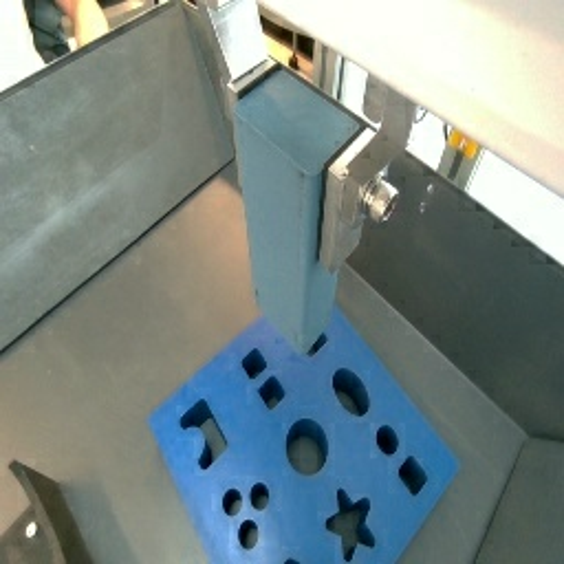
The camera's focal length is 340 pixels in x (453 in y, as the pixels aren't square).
(1) What depth would a depth sensor at the camera report for the dark blue board seen at (307, 452)?
Solution: ~0.388 meters.
(2) Camera distance of pixel (430, 267)?
Solution: ~0.412 meters.
(3) What is the distance between the dark blue board seen at (307, 452) and pixel (538, 316), measured point to point?
Solution: ~0.263 meters.
(4) Estimate the distance between the camera and pixel (499, 346).
Solution: ~0.385 meters.
